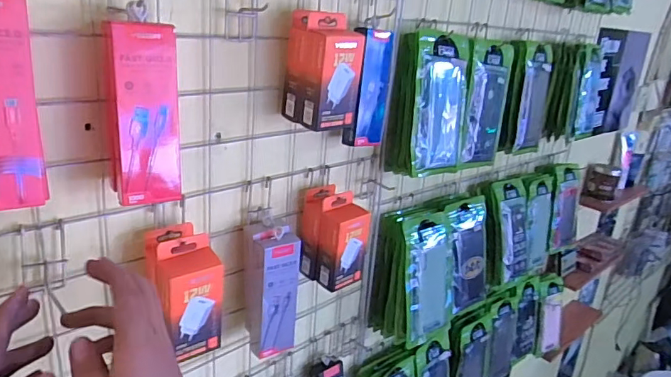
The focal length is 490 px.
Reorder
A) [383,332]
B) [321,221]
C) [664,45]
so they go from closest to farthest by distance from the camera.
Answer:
1. [321,221]
2. [383,332]
3. [664,45]

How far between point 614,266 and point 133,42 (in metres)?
2.033

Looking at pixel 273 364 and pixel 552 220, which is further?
pixel 552 220

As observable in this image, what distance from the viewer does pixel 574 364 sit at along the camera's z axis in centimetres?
205.1

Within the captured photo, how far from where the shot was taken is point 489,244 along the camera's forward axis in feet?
3.081

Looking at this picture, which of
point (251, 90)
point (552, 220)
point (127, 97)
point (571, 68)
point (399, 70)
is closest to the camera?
point (127, 97)

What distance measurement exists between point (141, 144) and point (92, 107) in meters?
0.077

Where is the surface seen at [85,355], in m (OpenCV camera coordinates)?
(-0.156, 0.104, 0.306)

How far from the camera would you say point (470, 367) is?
3.560 ft

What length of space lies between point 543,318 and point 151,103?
3.973ft

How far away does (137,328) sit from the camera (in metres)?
0.310

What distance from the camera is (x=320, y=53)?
51.0 centimetres

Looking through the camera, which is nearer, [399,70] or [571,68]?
[399,70]

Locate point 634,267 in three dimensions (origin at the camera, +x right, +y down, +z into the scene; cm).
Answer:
(123.5, 32.3, 202.7)

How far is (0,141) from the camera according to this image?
34.0cm

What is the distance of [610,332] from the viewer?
2.068 m

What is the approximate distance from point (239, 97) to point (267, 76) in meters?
0.044

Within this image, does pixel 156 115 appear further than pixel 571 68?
No

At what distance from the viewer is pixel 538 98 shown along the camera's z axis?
3.101 feet

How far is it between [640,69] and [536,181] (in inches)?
25.93

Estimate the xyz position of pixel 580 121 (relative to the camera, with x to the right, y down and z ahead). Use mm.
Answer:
(548, -151, 1087)

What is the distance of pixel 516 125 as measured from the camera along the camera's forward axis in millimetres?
904

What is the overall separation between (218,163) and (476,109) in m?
0.461
